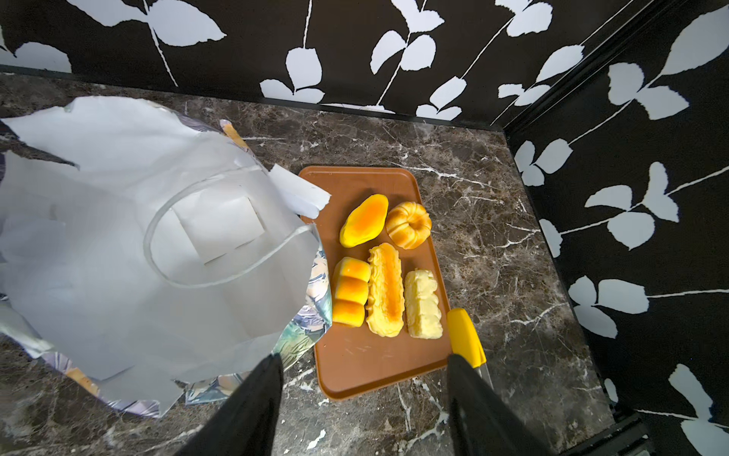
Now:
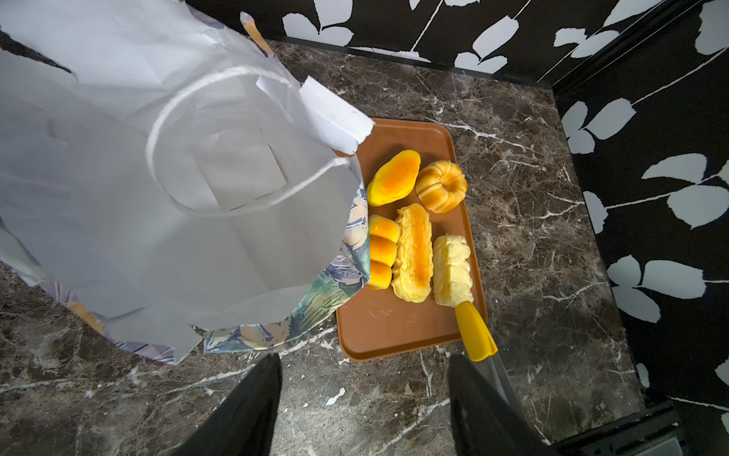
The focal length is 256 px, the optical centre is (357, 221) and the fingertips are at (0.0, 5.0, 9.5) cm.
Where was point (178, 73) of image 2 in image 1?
[165, 156]
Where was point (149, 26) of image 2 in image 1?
[143, 126]
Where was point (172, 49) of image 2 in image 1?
[161, 139]
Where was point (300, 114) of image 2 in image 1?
[271, 188]
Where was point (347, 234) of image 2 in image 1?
[310, 288]
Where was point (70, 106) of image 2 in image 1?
[70, 191]
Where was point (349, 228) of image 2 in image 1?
[311, 284]
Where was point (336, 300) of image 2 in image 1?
[303, 346]
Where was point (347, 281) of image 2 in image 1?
[312, 328]
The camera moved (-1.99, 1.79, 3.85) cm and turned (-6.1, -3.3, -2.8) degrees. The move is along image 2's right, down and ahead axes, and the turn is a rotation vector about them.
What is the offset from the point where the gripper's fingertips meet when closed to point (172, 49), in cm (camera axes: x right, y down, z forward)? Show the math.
In image 1: (161, 139)
Lens distortion: small, but non-square pixels can throw off triangulation
Depth by eye ≈ 18.0 cm
Right of the camera ≈ -13.0 cm
Down from the camera ≈ -11.3 cm
From the fingertips = (right, down, depth) - fingertips = (-13.0, -11.3, 18.0) - (0.0, 5.0, 9.5) = (-13.0, -16.3, 8.5) cm
Between the fingers? no
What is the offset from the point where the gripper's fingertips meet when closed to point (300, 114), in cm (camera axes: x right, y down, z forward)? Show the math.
In image 1: (271, 188)
Lens distortion: small, but non-square pixels can throw off triangulation
Depth by eye ≈ 17.8 cm
Right of the camera ≈ -3.9 cm
Down from the camera ≈ -7.0 cm
From the fingertips = (right, down, depth) - fingertips = (-3.9, -7.0, 17.8) - (0.0, 5.0, 9.5) = (-3.9, -12.0, 8.3) cm
Between the fingers? no
